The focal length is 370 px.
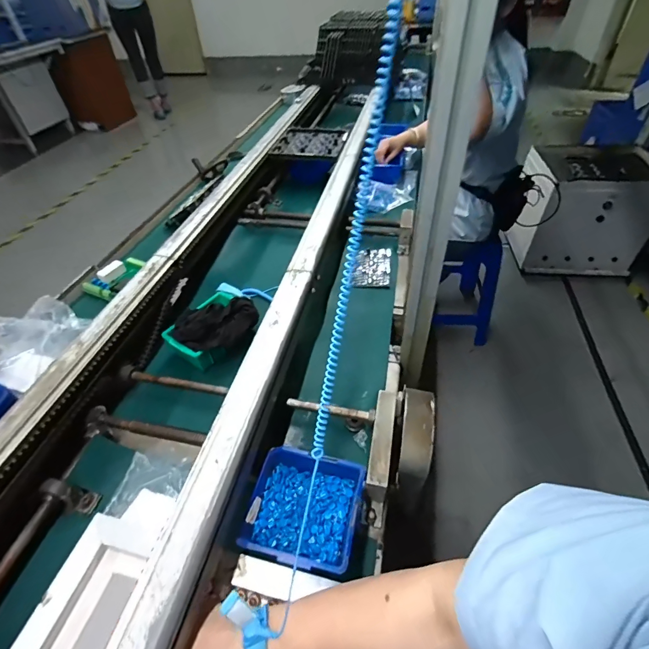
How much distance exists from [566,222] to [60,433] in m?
1.869

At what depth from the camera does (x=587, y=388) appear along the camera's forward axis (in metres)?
1.294

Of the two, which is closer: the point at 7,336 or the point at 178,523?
the point at 178,523

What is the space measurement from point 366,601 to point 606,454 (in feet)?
4.088

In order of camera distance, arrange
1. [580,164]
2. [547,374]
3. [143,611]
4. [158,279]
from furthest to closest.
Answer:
[580,164] → [547,374] → [158,279] → [143,611]

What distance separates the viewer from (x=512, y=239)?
6.095 feet

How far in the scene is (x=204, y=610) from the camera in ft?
1.255

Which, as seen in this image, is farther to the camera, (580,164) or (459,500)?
(580,164)

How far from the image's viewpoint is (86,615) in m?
0.415

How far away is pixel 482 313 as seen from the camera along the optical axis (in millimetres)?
1439

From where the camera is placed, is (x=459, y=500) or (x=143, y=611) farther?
(x=459, y=500)

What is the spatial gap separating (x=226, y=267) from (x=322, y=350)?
353 millimetres

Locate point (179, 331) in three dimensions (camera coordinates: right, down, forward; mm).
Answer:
(-252, 12, 640)

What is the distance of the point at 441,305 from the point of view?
174.2 cm

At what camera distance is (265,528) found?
0.448m

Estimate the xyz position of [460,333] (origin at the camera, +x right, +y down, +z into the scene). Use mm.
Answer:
(549, 36, 1492)

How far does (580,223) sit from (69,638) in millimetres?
1967

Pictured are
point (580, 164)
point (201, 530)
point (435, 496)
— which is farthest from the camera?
point (580, 164)

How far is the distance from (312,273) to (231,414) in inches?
12.21

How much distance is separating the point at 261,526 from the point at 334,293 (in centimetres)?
47.1

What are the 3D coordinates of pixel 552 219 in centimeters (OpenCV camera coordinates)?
(99.3, -45.6, 160.2)

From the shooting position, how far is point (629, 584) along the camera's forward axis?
16.6 cm

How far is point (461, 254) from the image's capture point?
1.551 metres
